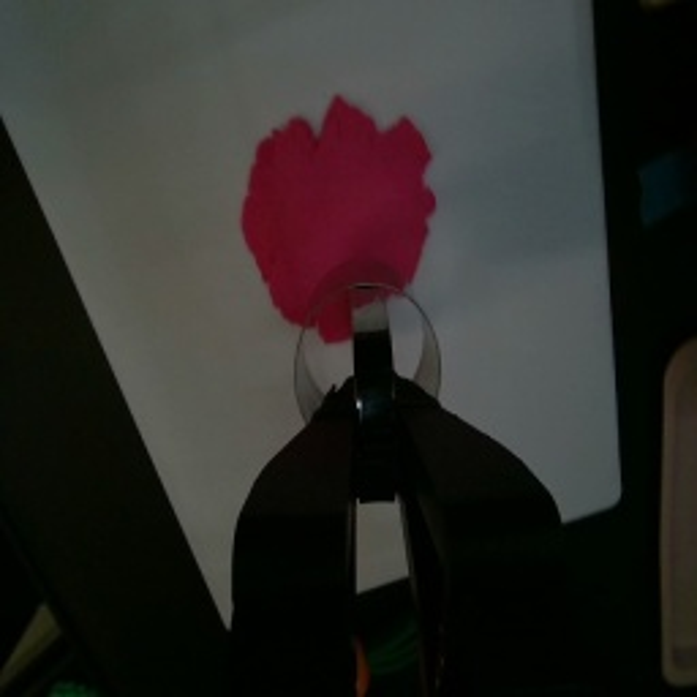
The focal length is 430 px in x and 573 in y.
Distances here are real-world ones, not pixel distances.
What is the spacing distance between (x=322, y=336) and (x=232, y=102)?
9.7 cm

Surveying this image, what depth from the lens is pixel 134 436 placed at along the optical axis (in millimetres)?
248

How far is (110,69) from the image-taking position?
7.62 inches

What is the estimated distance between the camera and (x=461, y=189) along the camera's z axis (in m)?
0.21

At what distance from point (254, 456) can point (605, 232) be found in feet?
0.71

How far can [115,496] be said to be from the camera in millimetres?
259

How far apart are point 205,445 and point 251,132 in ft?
0.44

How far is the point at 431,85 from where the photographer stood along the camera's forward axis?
0.20 metres

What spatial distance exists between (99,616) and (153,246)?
199 mm

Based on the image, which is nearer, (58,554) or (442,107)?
(442,107)

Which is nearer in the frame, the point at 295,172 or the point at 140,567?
the point at 295,172

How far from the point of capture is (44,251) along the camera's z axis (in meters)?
0.22

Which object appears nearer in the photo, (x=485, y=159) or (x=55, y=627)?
(x=485, y=159)

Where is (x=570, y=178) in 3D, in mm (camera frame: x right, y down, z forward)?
(114, -65, 216)

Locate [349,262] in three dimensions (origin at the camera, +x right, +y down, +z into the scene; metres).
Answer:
(0.001, -0.033, 0.223)

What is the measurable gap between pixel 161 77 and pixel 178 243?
0.06 metres

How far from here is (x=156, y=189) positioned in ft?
0.69

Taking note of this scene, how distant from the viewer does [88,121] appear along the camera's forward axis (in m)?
0.20

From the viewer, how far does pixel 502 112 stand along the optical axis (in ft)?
0.68

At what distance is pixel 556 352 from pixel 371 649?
184 mm

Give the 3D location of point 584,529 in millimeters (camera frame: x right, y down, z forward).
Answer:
(157, 90, 280)
